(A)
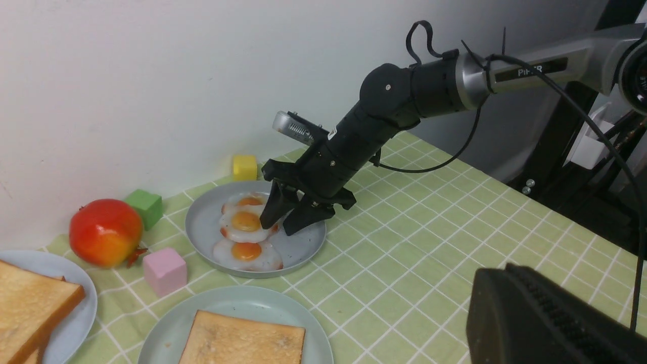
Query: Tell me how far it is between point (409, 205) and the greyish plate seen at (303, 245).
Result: 8.5 inches.
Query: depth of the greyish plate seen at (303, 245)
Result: 24.2 inches.
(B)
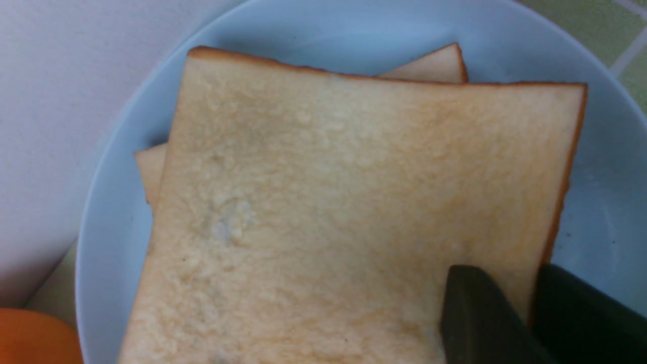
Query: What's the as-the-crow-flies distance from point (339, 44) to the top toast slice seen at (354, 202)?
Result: 2.5 inches.
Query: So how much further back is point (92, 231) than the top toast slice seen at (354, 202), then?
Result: 1.7 inches.
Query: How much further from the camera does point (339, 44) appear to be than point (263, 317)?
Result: 1.5 inches.
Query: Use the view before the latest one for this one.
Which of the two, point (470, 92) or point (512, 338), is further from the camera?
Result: Point (470, 92).
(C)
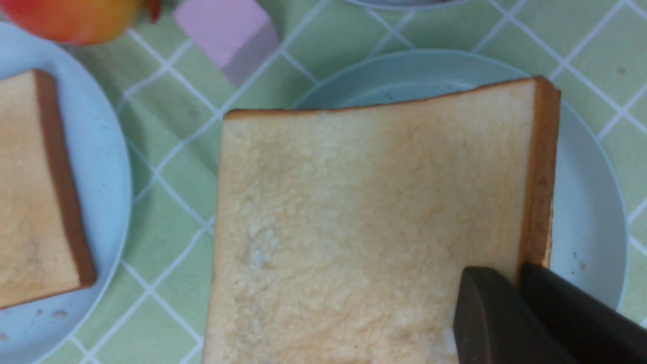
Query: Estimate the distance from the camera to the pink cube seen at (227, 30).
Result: 8.6 inches.
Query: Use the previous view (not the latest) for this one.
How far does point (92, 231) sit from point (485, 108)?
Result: 5.3 inches.
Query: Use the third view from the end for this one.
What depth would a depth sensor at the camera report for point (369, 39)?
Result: 32.3 inches.
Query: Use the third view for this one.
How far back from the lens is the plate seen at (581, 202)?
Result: 9.0 inches.
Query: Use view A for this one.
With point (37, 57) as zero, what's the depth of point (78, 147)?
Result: 2.9 inches.
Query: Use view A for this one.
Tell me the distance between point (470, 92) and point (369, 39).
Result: 15.9 inches.
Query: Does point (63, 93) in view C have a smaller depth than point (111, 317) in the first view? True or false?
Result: True.
